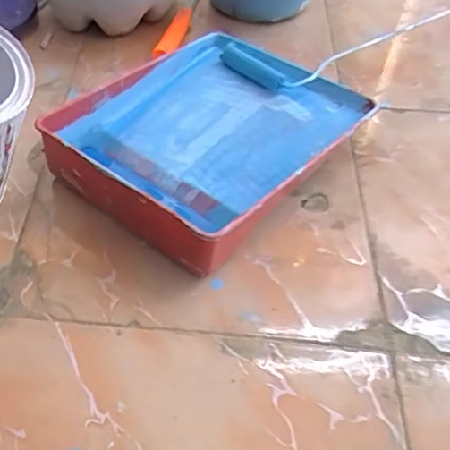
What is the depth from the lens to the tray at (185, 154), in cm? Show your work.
Edges: (37, 130), (374, 104)
True span parallel to the image plane ≈ 42.8 cm
Apparent span = √((374 - 37)² + (130 - 104)²) = 338 px
Focal length ≈ 590 px
Distance = focal length · true span / apparent span = 590 · 42.8 / 338 = 74.7 cm
